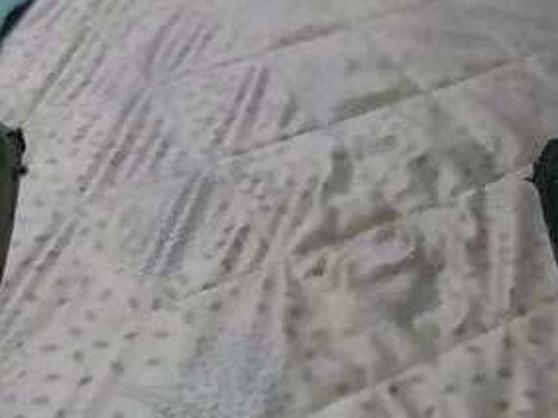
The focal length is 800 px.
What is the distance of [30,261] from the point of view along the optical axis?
48.7 cm

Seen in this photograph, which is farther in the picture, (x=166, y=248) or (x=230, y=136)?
(x=230, y=136)

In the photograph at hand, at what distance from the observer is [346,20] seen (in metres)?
0.673

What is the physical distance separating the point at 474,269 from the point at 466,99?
16.1cm

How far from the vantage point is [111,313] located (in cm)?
47.1

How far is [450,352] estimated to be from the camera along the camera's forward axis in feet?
1.569

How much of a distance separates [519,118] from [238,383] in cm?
30.6

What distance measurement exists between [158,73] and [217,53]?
0.053m

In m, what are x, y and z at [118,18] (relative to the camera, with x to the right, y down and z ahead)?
(-0.133, -0.158, 0.649)

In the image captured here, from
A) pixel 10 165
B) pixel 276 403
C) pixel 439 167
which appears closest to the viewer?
pixel 10 165

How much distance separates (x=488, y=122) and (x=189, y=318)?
277mm

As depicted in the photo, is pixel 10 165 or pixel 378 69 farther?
pixel 378 69

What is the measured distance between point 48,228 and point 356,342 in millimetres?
202

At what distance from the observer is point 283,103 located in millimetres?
598

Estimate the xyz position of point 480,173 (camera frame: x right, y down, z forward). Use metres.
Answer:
(0.139, -0.026, 0.570)

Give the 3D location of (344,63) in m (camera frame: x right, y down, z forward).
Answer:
(0.052, -0.116, 0.636)

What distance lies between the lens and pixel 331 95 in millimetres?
609

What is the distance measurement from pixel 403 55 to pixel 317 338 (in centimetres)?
27.4

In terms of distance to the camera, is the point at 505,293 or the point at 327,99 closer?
the point at 505,293

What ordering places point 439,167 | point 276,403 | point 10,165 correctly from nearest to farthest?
1. point 10,165
2. point 276,403
3. point 439,167

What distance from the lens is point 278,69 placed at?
623 millimetres

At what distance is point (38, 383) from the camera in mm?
440

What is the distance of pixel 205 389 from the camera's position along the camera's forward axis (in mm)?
448
